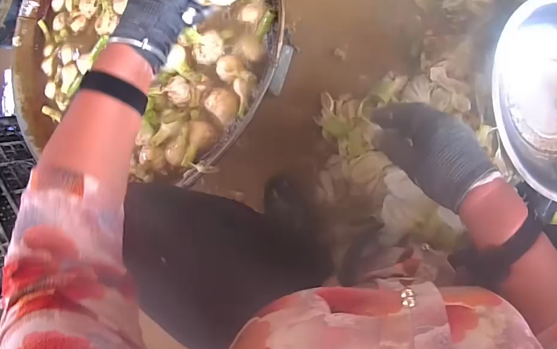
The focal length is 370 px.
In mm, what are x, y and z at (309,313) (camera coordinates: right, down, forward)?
(23, 102, 259)

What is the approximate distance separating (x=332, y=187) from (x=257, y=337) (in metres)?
0.479

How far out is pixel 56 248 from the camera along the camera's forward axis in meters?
0.245

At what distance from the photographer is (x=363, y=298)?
270mm

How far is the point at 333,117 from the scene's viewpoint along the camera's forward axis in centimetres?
66.3

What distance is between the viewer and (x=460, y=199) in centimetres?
31.3

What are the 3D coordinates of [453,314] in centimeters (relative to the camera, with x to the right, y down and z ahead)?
(12.6, 10.0, 23.1)

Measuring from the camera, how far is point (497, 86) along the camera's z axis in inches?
19.62

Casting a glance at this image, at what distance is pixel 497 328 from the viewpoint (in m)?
0.211

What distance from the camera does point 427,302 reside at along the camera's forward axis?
0.251 metres

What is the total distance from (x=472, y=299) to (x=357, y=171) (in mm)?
386

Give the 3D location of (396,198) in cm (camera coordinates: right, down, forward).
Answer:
(17.5, 3.5, 52.8)

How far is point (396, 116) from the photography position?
14.35 inches

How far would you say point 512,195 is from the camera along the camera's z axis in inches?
11.86
